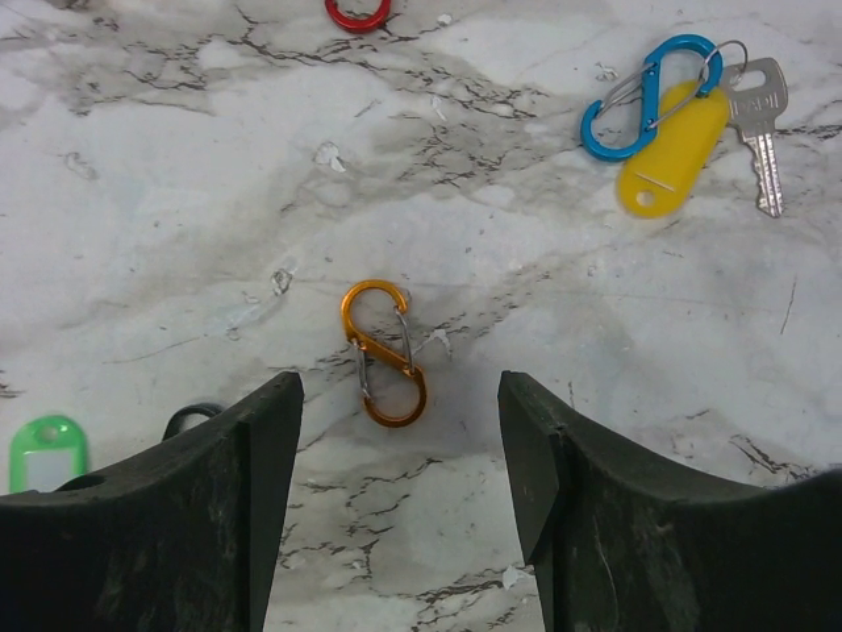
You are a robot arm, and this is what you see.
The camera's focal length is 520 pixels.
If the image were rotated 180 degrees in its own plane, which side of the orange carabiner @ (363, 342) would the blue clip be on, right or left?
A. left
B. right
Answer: A
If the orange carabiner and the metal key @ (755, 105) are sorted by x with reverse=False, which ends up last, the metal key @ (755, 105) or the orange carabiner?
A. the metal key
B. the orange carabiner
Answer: A
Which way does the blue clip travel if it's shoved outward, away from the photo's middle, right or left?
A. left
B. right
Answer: B
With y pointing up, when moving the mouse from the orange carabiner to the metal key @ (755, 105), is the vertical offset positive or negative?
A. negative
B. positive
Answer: B
